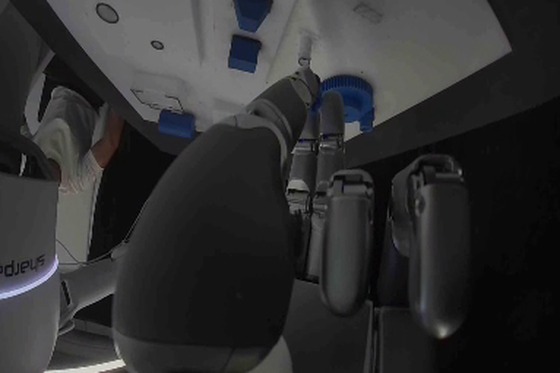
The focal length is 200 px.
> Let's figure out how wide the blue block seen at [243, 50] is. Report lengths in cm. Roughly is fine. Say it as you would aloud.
Two centimetres.
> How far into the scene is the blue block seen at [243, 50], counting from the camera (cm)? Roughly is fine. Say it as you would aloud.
Thirteen centimetres.
